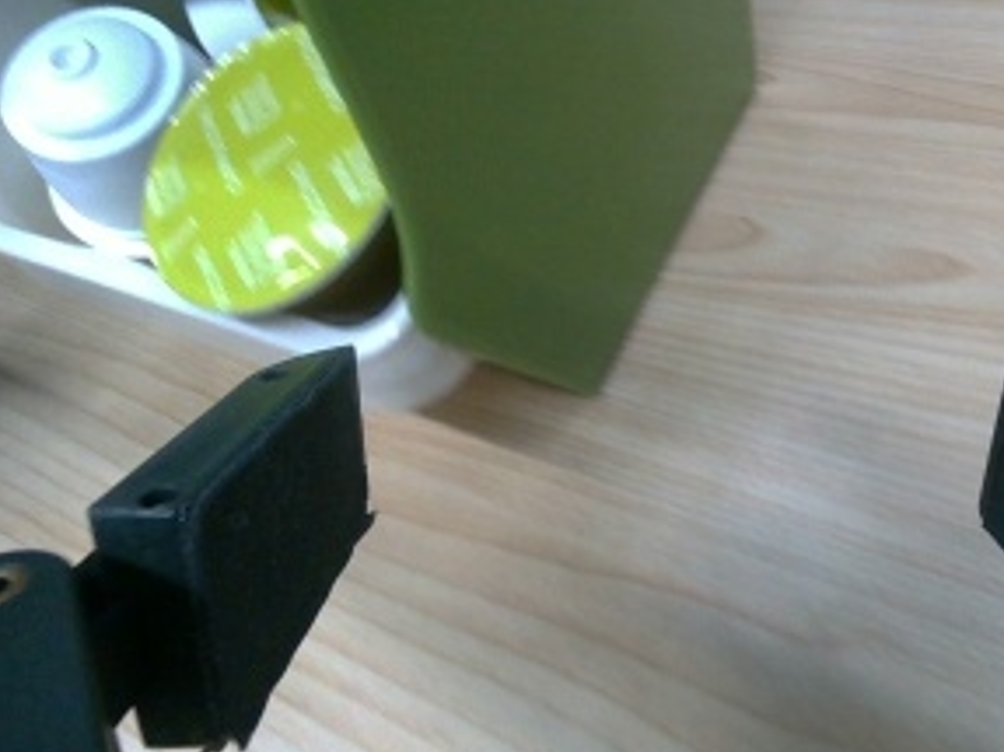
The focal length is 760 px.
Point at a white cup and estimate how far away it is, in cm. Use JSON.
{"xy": [99, 75], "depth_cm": 15.0}
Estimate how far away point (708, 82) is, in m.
0.197
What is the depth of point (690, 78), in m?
0.187
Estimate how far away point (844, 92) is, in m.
0.223
